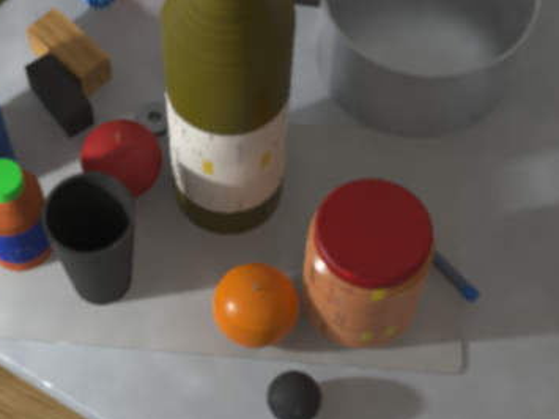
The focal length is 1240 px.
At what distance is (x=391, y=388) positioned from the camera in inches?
37.15

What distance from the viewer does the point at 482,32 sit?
108.6 cm

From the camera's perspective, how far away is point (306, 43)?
3.553 feet

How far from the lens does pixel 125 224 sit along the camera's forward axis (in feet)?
3.02

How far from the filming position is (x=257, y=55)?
0.79 m

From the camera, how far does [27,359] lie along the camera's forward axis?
3.087 feet

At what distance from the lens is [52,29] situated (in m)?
1.04

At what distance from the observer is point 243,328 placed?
908 millimetres

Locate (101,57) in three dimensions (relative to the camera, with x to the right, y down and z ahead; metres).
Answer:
(-0.148, -0.127, 1.029)

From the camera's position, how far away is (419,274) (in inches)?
34.26
